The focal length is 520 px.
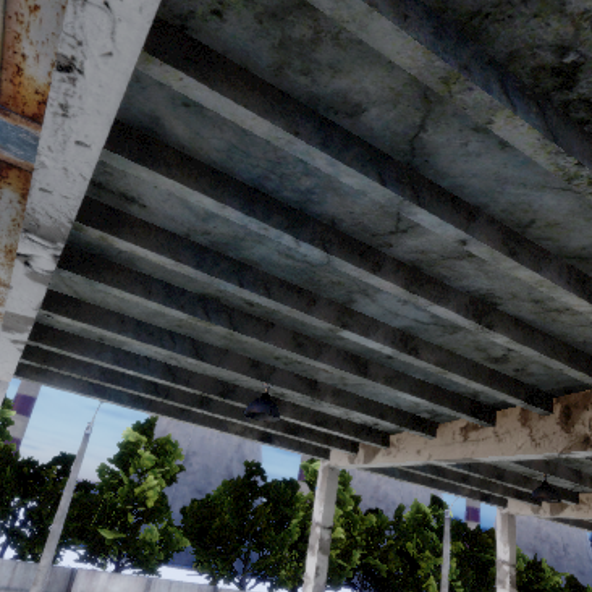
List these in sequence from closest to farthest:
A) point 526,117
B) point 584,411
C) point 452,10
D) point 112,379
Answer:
point 452,10, point 526,117, point 584,411, point 112,379

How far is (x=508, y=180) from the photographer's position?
3641mm

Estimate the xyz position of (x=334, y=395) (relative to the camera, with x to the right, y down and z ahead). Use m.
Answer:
(0.60, 1.60, 8.24)

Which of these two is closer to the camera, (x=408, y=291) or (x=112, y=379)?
(x=408, y=291)

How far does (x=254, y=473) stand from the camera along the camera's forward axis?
2651 centimetres

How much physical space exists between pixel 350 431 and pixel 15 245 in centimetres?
676

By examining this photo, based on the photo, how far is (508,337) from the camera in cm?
554

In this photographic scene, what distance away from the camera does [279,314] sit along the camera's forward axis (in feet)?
20.8

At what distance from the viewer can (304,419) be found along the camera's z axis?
30.4 feet

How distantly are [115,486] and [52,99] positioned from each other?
25.5 metres

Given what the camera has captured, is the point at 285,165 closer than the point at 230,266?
Yes

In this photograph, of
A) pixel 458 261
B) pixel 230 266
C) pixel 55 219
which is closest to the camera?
pixel 55 219

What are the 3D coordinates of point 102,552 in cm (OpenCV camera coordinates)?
(-886, 1178, 2337)

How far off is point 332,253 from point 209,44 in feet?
6.74

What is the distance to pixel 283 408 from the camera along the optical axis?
29.9 ft

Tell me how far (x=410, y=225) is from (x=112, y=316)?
4.23 m

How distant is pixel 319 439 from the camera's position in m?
10.5

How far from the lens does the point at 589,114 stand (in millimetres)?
2982

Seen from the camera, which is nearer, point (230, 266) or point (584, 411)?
point (230, 266)

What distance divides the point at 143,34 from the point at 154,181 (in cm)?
201

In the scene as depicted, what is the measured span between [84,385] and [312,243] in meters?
6.71

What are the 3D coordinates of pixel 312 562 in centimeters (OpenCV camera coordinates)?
(36, 565, 1081)

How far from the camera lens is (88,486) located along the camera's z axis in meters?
25.2
